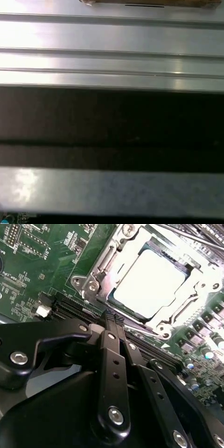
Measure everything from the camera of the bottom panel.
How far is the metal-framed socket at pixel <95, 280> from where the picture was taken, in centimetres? Roughly 14.4 centimetres.
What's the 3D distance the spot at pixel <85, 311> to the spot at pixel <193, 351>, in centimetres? The distance is about 11.2 centimetres.
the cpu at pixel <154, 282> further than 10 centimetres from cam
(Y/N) Y.
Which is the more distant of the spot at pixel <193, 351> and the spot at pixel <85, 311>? The more distant is the spot at pixel <193, 351>.
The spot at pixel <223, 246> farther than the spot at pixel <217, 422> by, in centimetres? It's 4.7 centimetres deeper.
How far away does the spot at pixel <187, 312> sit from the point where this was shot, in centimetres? It's roughly 16.7 centimetres from the lens.
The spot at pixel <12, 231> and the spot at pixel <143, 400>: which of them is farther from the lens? Looks like the spot at pixel <12, 231>.
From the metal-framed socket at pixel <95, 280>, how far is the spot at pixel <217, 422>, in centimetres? That's roughly 11.5 centimetres.
